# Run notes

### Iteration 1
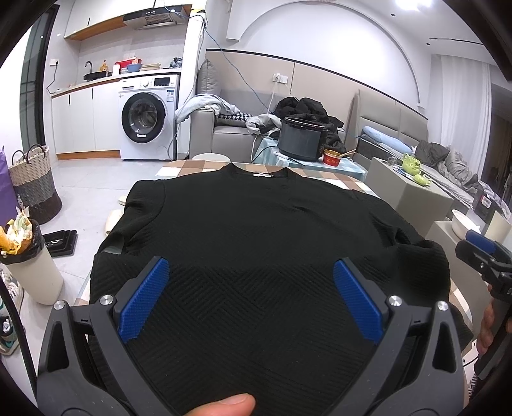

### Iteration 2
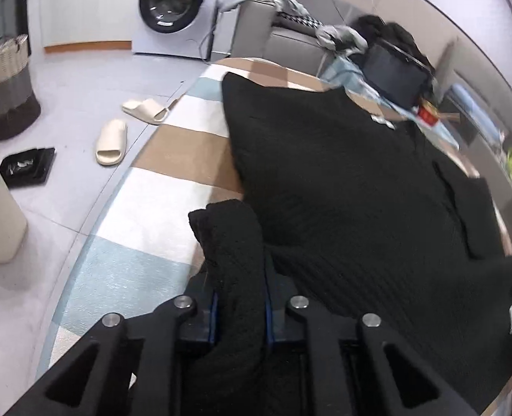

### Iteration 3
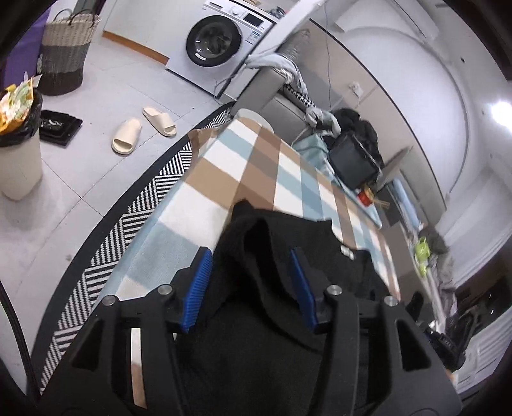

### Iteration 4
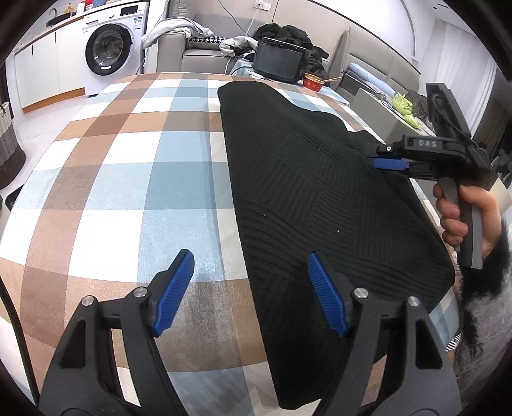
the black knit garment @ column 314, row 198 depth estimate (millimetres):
193
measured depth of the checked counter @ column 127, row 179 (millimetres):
183
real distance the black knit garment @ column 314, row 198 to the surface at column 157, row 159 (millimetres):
180
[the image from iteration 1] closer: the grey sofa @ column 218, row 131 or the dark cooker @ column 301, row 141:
dark cooker
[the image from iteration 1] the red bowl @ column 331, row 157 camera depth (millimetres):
1173
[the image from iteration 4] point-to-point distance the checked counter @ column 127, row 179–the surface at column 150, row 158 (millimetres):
41
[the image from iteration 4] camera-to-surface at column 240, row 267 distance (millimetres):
149
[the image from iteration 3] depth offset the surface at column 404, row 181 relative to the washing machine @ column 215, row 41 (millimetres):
1175
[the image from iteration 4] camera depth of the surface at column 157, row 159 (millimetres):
210
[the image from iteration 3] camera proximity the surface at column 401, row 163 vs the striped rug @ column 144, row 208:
striped rug @ column 144, row 208
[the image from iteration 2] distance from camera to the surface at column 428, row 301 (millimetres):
154
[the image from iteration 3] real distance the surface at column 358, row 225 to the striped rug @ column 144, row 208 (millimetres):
804
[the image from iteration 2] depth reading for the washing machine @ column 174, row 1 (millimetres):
1282
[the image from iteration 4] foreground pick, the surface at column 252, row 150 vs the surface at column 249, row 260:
surface at column 249, row 260
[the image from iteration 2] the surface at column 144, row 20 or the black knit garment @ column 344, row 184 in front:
black knit garment @ column 344, row 184
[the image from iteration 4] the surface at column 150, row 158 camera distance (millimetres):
210
